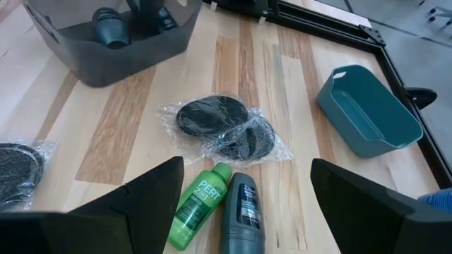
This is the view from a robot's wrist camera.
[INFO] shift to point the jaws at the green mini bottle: left by 3.6 cm, down by 9.6 cm
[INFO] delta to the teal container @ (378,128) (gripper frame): right by 26.2 cm, down by 8.6 cm, forward by 28.6 cm
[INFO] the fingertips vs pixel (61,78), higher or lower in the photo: lower
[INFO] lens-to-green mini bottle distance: 23.9 cm
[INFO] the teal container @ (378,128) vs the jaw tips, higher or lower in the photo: higher
